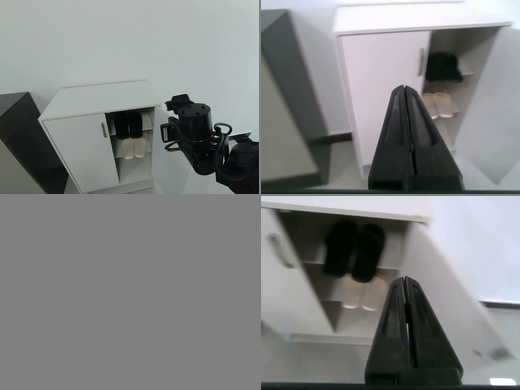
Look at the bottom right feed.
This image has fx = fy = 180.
distant one of the surface at (384, 279), the surface at (350, 204): surface at (384, 279)
lens-to-surface at (368, 250) distance (inches): 21.0
depth at the surface at (435, 233) (inches): 24.0
distance from the surface at (384, 279) to the surface at (356, 368) (inches): 19.6
